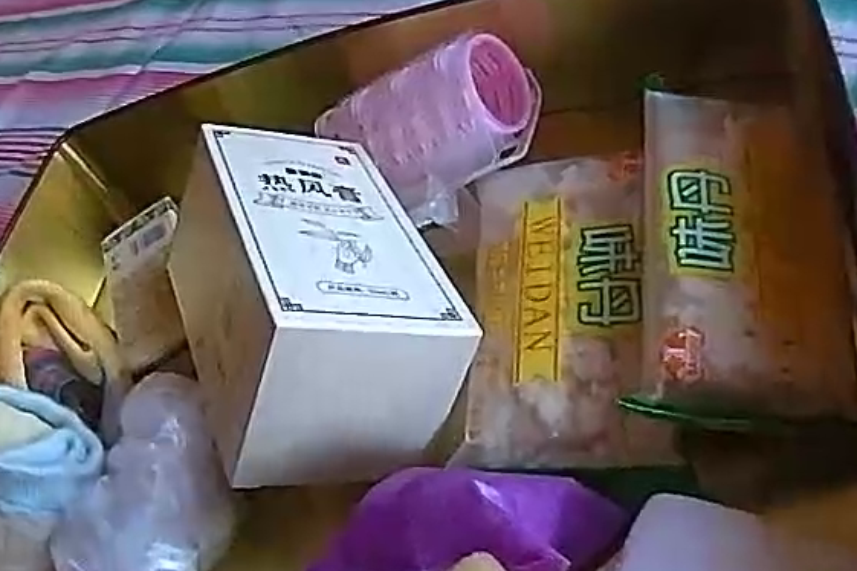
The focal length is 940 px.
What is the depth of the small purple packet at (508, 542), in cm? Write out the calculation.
Physical span ≈ 5.8 cm
Endpoints: (335, 534), (614, 547)
Span in the image = √((614 − 335)² + (547 − 534)²) = 279 px
Distance from the camera = focal length × physical span ÷ span in the image = 940 × 5.8 ÷ 279 = 19.5 cm
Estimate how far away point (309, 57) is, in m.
0.293
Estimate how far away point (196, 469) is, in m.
0.229
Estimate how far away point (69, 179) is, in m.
0.326
